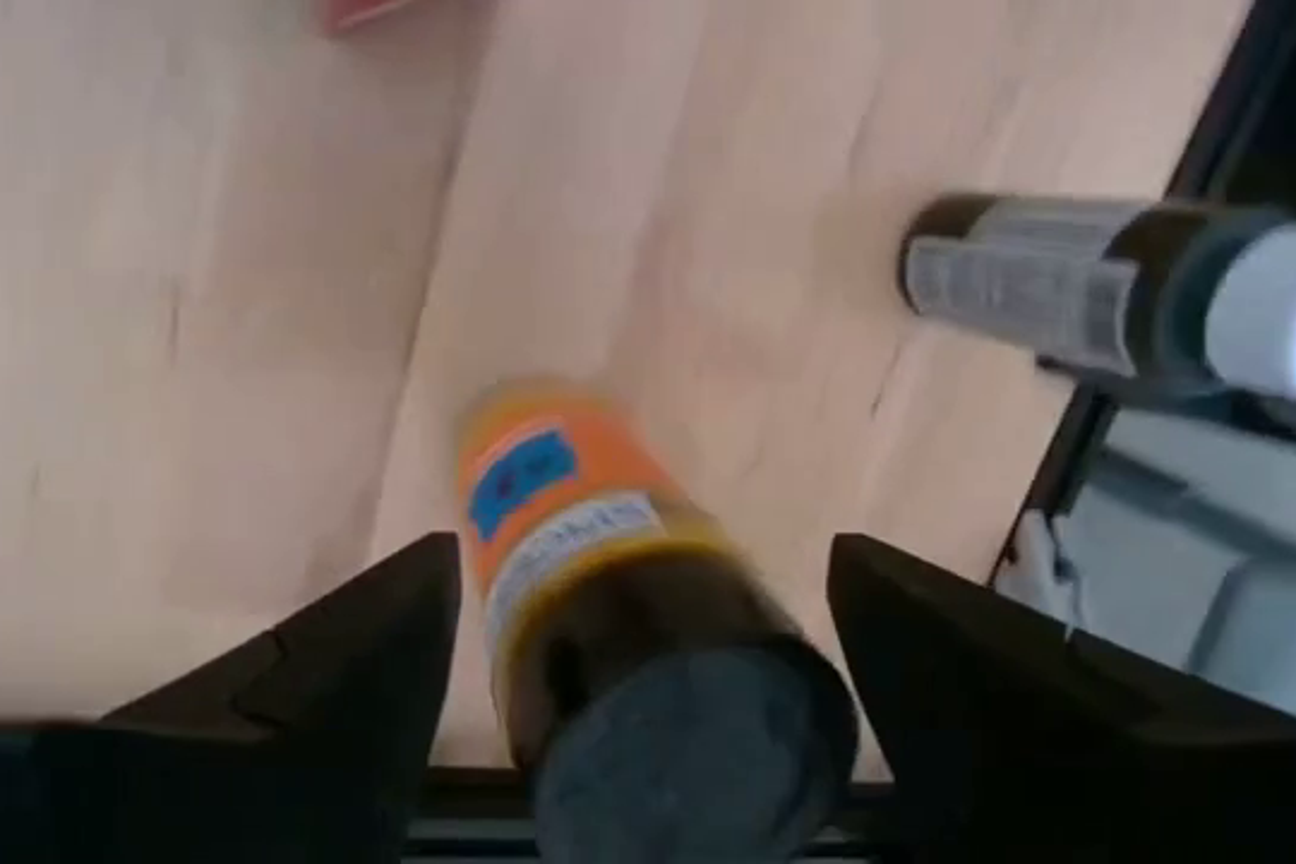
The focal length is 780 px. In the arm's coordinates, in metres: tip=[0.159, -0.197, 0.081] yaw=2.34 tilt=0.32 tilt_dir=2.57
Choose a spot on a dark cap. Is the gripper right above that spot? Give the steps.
Dark cap: pixel (690, 750)
Spot straight below the gripper: (651, 574)
Error right in the picture ~ 0.000 m
Error up in the picture ~ -0.018 m
Picture right, in the arm's axes = (cos(yaw), sin(yaw)) = (cos(2.34), sin(2.34)) = (-0.696, 0.718)
Picture up, in the arm's axes = (-sin(yaw), cos(yaw)) = (-0.718, -0.696)
Move = error right * picture right + error up * picture up = 0.000 * (-0.696, 0.718) + (-0.018) * (-0.718, -0.696) = (0.013, 0.013) m
Target = tip + move = (0.159, -0.197) + (0.013, 0.013) = (0.172, -0.184) m
Distance to move = sqrt(0.013**2 + 0.013**2) = 0.018 m
Lined up (within 0.02 m)? 0.018 < 0.02, so yes
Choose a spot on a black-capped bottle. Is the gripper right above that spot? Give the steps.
Black-capped bottle: pixel (1105, 286)
Spot straight below the gripper: (651, 574)
Error right in the picture ~ 0.103 m
Error up in the picture ~ 0.036 m
Picture right, in the arm's axes = (cos(yaw), sin(yaw)) = (cos(2.34), sin(2.34)) = (-0.696, 0.718)
Picture up, in the arm's axes = (-sin(yaw), cos(yaw)) = (-0.718, -0.696)
Move = error right * picture right + error up * picture up = 0.103 * (-0.696, 0.718) + 0.036 * (-0.718, -0.696) = (-0.098, 0.049) m
Target = tip + move = (0.159, -0.197) + (-0.098, 0.049) = (0.061, -0.148) m
Distance to move = sqrt((-0.098)**2 + 0.049**2) = 0.110 m
Lined up (within 0.02 m)? 0.110 >= 0.02, so no
